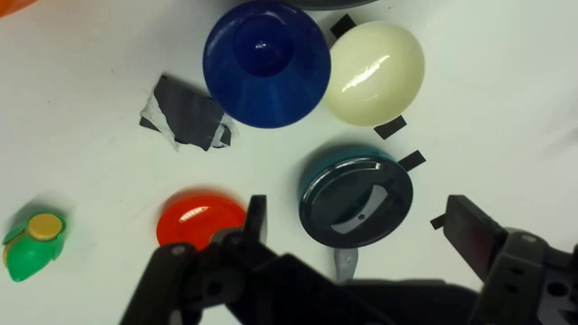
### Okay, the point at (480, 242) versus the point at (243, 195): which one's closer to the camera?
point at (480, 242)

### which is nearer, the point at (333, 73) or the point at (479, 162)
point at (333, 73)

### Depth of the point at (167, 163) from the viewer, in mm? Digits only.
312

